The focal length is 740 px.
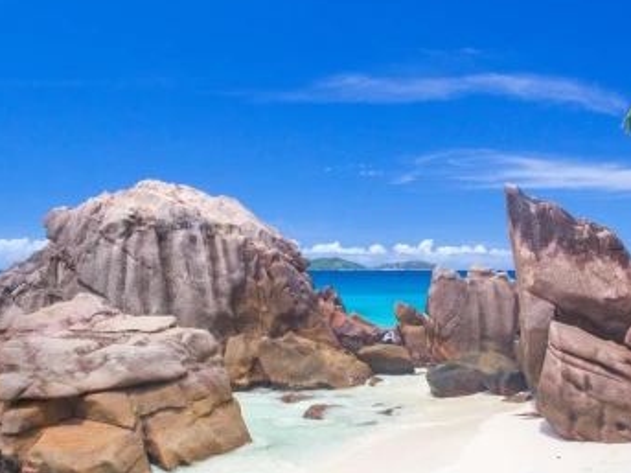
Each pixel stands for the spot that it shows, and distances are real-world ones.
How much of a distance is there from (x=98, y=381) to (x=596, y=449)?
9018 millimetres

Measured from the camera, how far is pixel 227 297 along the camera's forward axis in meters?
25.6

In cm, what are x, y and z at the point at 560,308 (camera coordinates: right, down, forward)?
(524, 157, 1593)

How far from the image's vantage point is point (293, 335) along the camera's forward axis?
1037 inches

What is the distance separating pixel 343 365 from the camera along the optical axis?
24497mm

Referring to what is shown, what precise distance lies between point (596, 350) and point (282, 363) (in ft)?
39.6

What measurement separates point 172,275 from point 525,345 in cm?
1294

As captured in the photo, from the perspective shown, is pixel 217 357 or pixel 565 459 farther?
pixel 217 357

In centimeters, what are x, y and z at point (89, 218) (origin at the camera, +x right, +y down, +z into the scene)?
(-841, -64, 2707)

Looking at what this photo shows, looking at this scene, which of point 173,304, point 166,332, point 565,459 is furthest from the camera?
point 173,304

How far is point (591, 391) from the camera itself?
13262 mm

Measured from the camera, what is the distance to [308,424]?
17968mm

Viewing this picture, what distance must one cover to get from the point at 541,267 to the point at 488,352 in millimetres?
9183

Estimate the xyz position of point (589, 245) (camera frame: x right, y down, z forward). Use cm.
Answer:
(586, 23, 1601)

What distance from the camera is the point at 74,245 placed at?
26430 millimetres

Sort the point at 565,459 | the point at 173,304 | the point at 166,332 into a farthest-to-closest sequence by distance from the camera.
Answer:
the point at 173,304 > the point at 166,332 > the point at 565,459

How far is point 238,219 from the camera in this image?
3104cm

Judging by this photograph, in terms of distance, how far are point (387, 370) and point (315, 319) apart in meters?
3.51

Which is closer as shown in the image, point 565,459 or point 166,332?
point 565,459

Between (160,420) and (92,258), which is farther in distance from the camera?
(92,258)

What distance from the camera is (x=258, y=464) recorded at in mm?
13840

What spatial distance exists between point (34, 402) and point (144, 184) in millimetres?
17463

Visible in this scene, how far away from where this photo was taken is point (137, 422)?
13.6 metres
